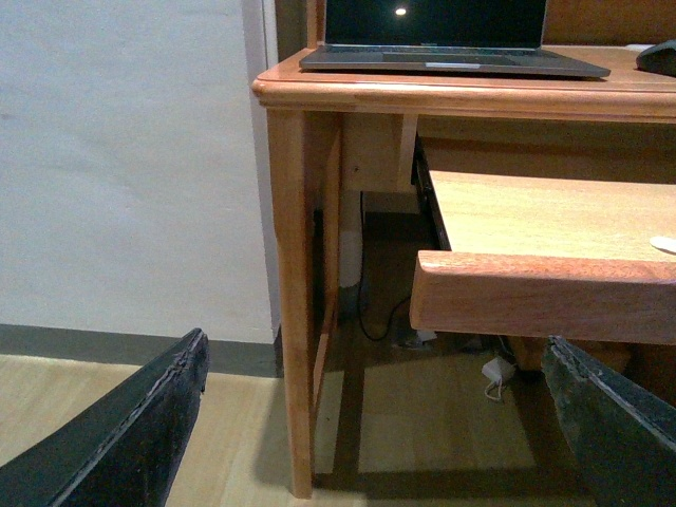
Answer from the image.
[INFO] the white plug seen at x=495, y=372 observed depth: 996 millimeters
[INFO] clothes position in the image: not found
[INFO] true distance the point at x=432, y=145 to the point at x=316, y=41: 288 millimeters
[INFO] distant one of the point at x=164, y=443, the point at x=453, y=38: the point at x=453, y=38
